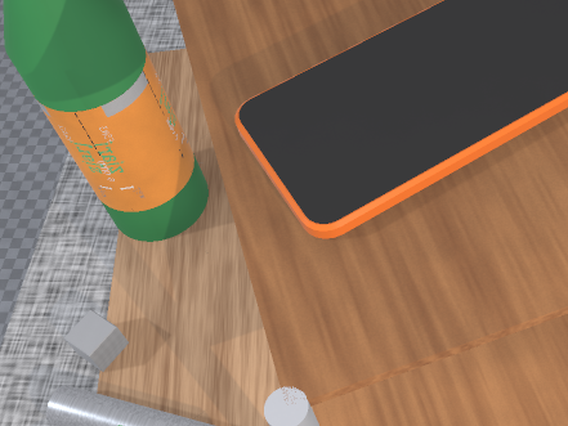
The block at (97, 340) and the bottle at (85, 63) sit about 7.5 in from each other.
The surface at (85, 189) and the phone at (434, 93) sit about 17.9 in from each other.
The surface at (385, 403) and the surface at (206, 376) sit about 8.6 in from each other.
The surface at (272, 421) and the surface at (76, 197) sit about 19.1 in from each other.
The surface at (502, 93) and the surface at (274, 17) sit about 4.5 in from each other.
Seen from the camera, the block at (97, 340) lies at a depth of 24.9 in.
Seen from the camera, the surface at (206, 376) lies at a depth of 24.8 in.
